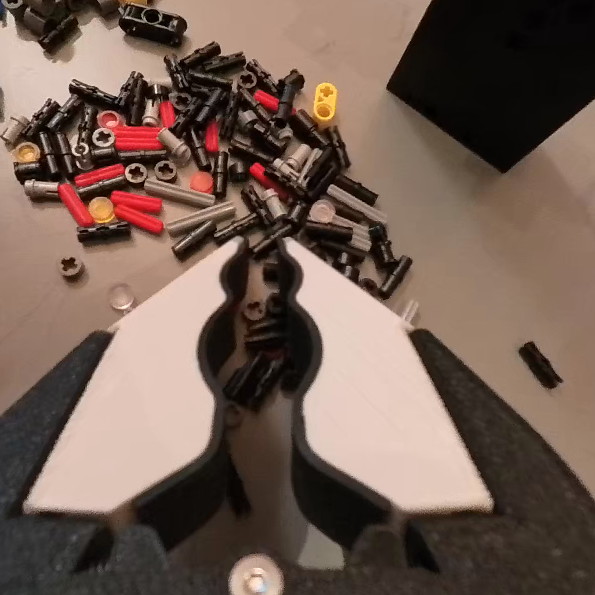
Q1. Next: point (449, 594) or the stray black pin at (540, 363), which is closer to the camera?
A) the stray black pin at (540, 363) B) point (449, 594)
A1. B) point (449, 594)

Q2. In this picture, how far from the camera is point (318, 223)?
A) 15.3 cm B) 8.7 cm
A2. A) 15.3 cm

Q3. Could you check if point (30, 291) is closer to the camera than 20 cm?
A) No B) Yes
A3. B) Yes

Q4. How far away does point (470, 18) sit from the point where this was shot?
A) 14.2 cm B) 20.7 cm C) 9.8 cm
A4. A) 14.2 cm

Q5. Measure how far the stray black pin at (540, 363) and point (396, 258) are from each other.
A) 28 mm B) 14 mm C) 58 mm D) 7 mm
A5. C) 58 mm

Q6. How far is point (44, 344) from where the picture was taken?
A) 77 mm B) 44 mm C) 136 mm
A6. C) 136 mm

